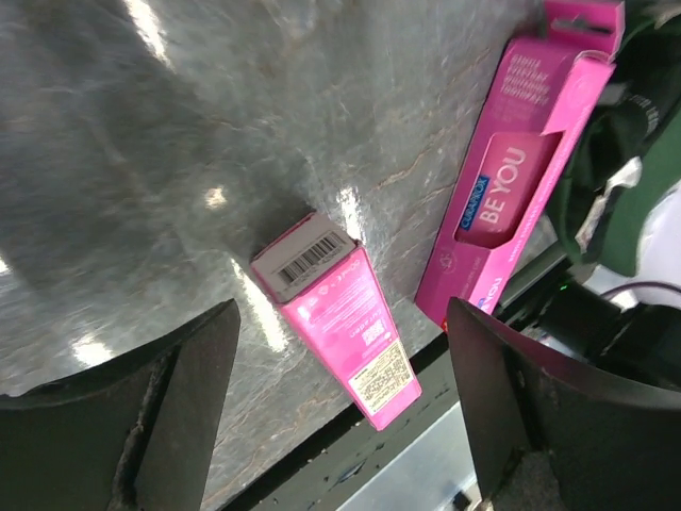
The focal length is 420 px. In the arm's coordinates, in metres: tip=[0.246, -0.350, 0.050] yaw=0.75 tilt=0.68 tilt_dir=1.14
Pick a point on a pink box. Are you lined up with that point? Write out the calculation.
Pink box: at (315, 272)
Spot straight below the gripper: (323, 291)
Gap right in the picture ≈ 0.000 m
Gap up in the picture ≈ 0.007 m
Picture right, in the arm's axes = (cos(yaw), sin(yaw)) = (cos(0.75), sin(0.75)) = (0.732, 0.682)
Picture up, in the arm's axes = (-sin(yaw), cos(yaw)) = (-0.682, 0.732)
Move = gap right × picture right + gap up × picture up = 0.000 × (0.732, 0.682) + 0.007 × (-0.682, 0.732) = (-0.005, 0.005) m
New position = tip + move = (0.246, -0.350) + (-0.005, 0.005) = (0.241, -0.345) m
Length of the move = √((-0.005)² + 0.005²) = 0.007 m
Lined up (within 0.02 m)? 0.007 < 0.02, so yes
